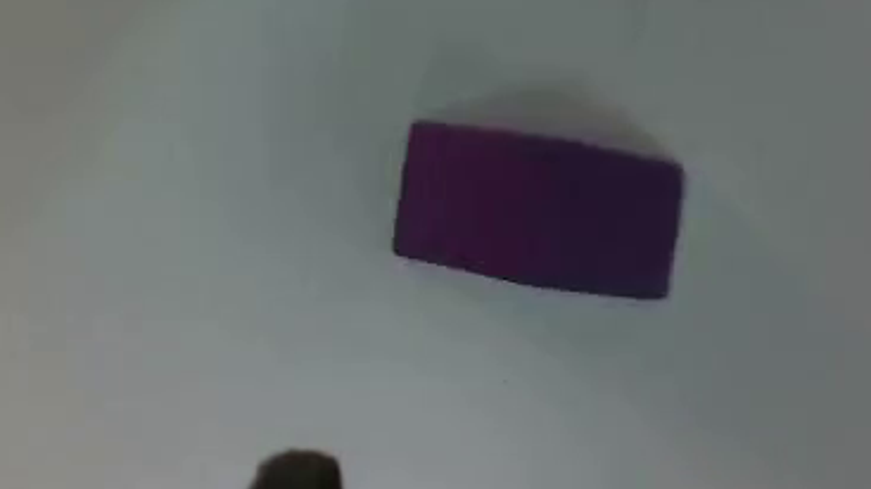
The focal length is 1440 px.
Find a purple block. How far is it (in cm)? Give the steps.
Location: (542, 212)
Opposite edges: (403, 188), (676, 234)
Size in the image = √((676 − 403)² + (234 − 188)²) = 277 px
True size ≈ 5.7 cm
Depth = focal length × true size / size in the image = 1440 × 5.7 / 277 = 29.6 cm
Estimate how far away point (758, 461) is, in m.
0.302
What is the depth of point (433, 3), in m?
0.305
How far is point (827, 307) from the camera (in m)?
0.302
